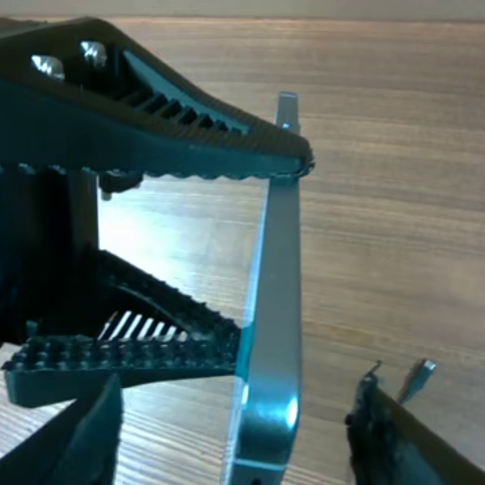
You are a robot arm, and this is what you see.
What is the two-direction offset between the gripper axis and the phone at (271, 336)? Roughly is fine.
Answer: 1 centimeter right and 3 centimeters up.
Estimate the camera's range to the phone at (271, 336). Roughly is fine.
Answer: About 7 centimeters.
